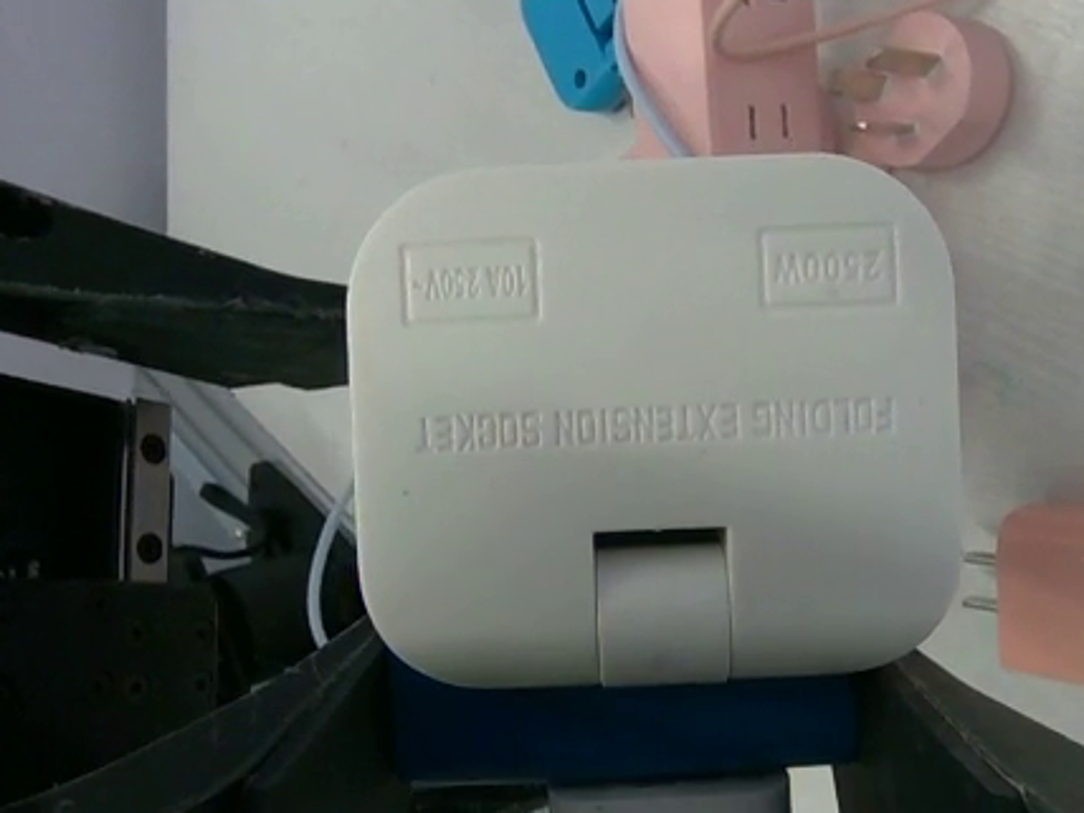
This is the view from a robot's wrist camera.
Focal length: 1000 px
Do you know how wide the white adapter at <657, 388> is? Answer in a sentence.

The breadth of the white adapter at <657, 388> is about 6.2 centimetres.

